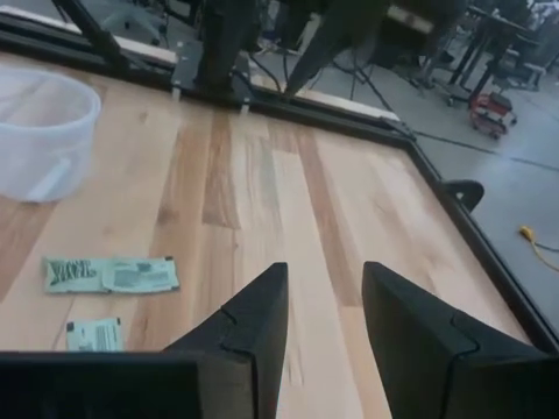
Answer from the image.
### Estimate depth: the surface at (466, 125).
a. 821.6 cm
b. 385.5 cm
b.

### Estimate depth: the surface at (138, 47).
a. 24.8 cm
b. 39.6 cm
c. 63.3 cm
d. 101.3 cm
c.

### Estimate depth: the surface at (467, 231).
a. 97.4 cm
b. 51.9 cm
b.

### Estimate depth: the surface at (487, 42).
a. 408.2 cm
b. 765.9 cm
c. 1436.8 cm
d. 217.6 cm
a.

